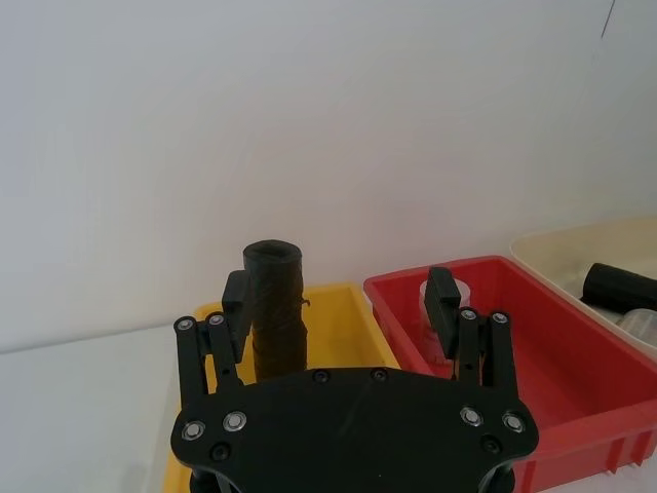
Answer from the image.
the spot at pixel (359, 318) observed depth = 43 cm.
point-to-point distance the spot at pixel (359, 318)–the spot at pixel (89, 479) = 29 cm.
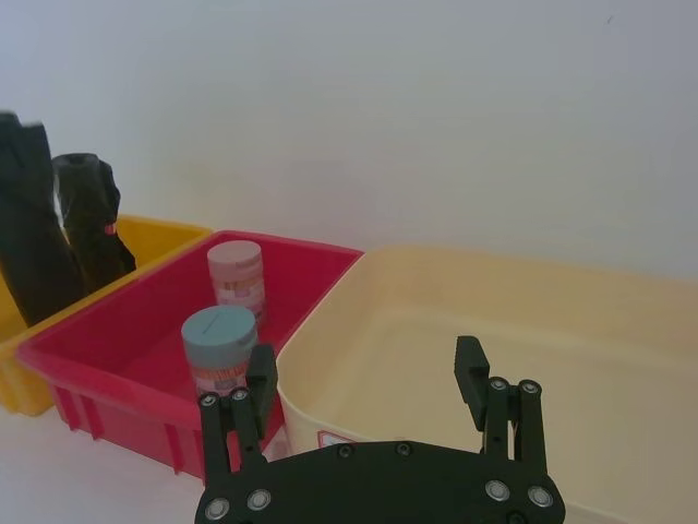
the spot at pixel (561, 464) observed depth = 30 cm.
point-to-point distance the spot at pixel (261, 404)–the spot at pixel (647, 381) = 36 cm.
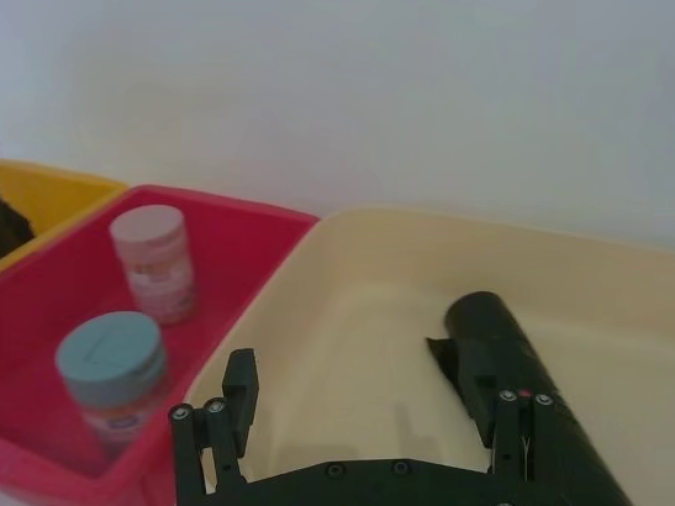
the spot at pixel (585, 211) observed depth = 39 cm.
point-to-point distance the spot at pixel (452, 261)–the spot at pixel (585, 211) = 12 cm.
